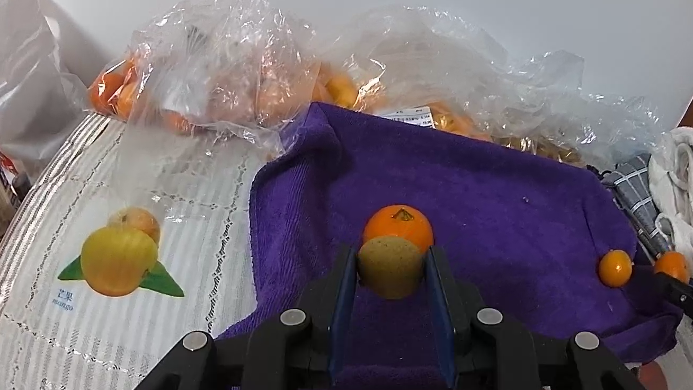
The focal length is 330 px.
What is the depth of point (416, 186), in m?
0.27
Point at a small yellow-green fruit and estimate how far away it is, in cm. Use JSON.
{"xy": [389, 267], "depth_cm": 10.9}
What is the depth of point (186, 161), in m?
0.21
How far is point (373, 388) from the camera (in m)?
0.11
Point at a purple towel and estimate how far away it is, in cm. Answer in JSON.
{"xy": [500, 206], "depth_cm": 28.4}
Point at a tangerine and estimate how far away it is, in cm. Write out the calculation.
Location: (399, 225)
Edge pixels: (367, 221), (433, 233)
Size in the image = sqrt((433 - 367)**2 + (233 - 221)**2) = 67 px
Actual size ~ 3.9 cm
Distance = focal length * actual size / size in the image = 330 * 3.9 / 67 = 19.2 cm
